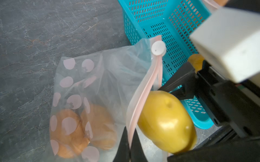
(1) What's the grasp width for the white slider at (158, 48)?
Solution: around 1.7 cm
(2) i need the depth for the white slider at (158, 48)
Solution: around 10.1 cm
